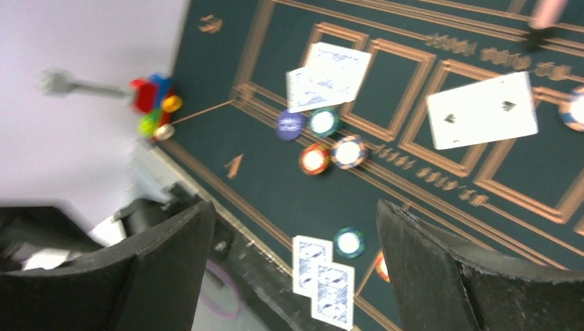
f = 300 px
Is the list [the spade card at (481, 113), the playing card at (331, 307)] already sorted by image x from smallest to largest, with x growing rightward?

no

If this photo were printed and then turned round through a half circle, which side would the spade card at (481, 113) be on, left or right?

left

